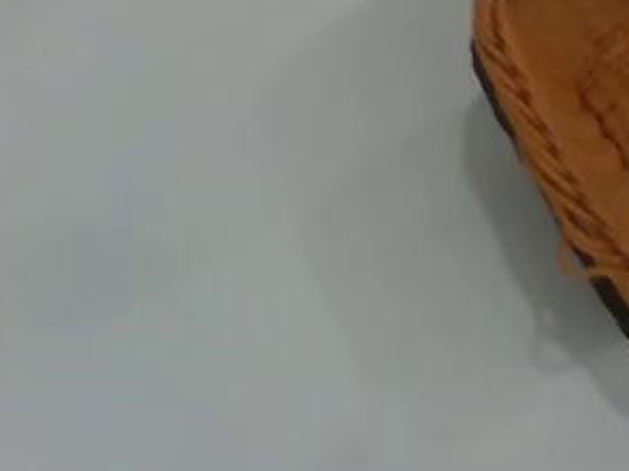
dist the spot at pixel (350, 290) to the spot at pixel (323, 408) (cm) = 6.3
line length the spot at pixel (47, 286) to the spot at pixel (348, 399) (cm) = 17.9
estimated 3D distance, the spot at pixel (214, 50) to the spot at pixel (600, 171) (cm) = 23.5
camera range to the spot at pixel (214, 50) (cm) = 73.7
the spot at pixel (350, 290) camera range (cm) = 67.3
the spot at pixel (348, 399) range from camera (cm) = 65.4
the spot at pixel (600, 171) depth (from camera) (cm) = 61.9
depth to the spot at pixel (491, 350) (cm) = 64.9
